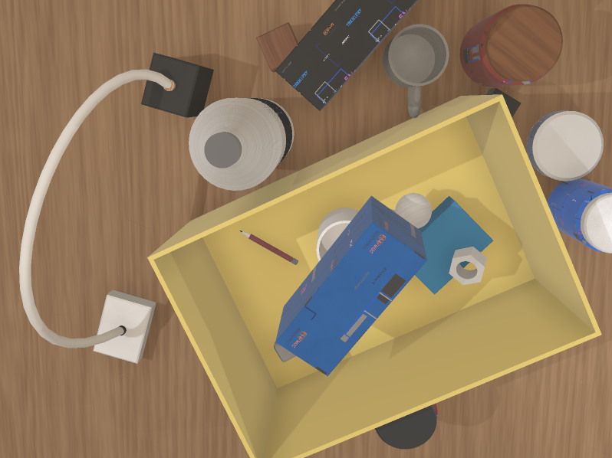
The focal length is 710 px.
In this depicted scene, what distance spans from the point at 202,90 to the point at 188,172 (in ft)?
0.377

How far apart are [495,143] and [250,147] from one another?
0.300m

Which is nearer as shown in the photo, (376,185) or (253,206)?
(253,206)

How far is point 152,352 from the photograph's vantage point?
37.85 inches

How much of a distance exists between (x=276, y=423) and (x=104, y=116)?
1.446 ft

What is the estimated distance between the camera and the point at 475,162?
896mm

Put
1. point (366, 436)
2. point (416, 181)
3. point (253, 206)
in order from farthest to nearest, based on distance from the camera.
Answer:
point (366, 436) > point (416, 181) > point (253, 206)

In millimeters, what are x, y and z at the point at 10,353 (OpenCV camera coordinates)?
(-404, 170, 969)

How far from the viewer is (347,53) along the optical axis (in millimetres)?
594

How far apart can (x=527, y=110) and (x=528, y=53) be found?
0.554 ft

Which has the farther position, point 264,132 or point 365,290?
point 365,290

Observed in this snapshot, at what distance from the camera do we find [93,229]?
93.4 cm

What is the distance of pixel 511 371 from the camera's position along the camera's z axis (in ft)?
2.353

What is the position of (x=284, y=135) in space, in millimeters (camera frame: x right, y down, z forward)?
(-22, -97, 735)

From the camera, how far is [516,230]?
0.894 metres

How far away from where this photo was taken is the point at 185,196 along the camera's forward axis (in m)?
0.921

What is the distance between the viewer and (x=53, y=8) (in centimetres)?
88.4
